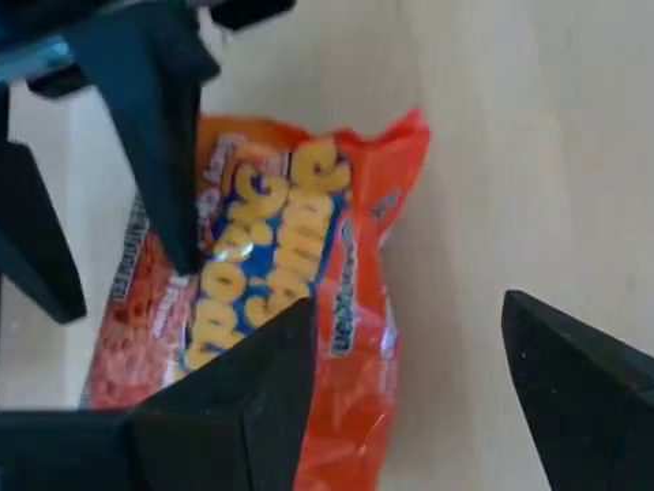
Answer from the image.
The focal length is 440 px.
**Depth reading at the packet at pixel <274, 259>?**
13.6cm

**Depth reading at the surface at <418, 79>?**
17.5cm

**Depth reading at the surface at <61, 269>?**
15.6cm

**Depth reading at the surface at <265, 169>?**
14.4cm

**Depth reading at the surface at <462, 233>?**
15.9cm

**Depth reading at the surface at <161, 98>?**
12.9cm

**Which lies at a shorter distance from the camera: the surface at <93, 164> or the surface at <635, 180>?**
the surface at <635, 180>

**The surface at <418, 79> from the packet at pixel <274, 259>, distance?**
9.6cm

